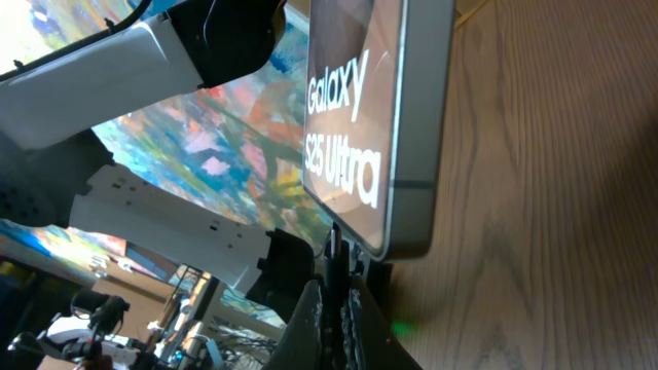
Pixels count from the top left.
Taking the surface at (293, 345) as the reference, the surface at (46, 21) is farther away by 904 mm.
The depth of the surface at (442, 273) is 368 mm.
The camera sees the surface at (299, 152) at a depth of 1142 mm.
